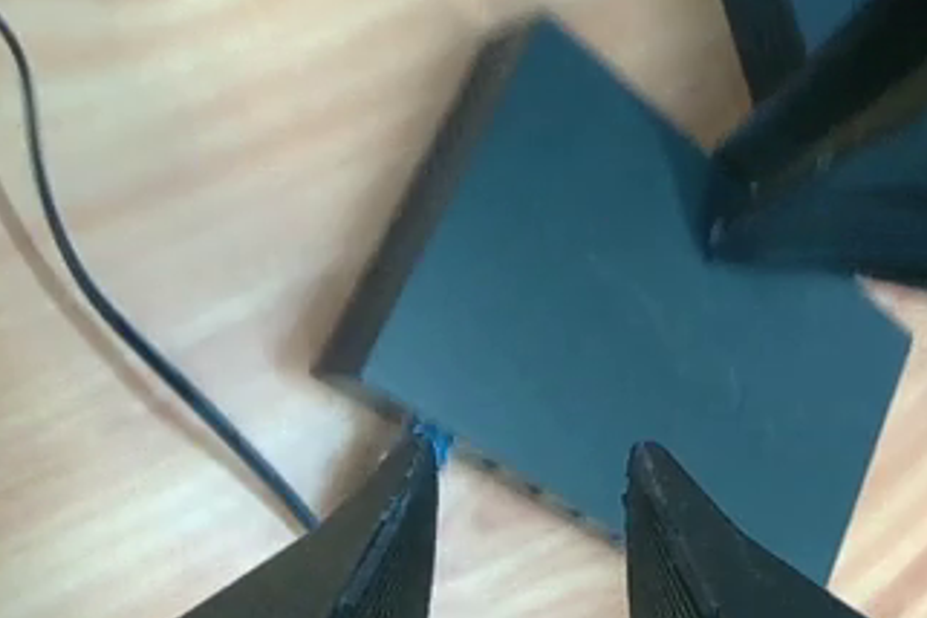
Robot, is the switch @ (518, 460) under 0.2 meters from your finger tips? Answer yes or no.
Yes
